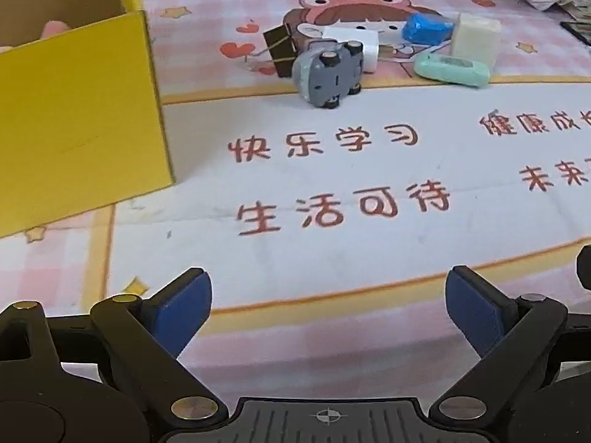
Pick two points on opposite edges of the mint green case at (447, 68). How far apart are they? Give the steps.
Physical size ≈ 6.9 cm
Edges: (414, 61), (489, 78)
Apparent size = √((489 - 414)² + (78 - 61)²) = 77 px
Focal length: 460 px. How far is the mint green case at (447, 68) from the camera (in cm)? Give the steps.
Distance = focal length × physical size / apparent size = 460 × 6.9 / 77 = 41.2 cm
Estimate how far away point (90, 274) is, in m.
0.222
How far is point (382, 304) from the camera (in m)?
0.227
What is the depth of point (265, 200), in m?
0.277
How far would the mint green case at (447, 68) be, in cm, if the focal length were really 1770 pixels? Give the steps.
Distance = focal length × physical size / apparent size = 1770 × 6.9 / 77 = 158.6 cm
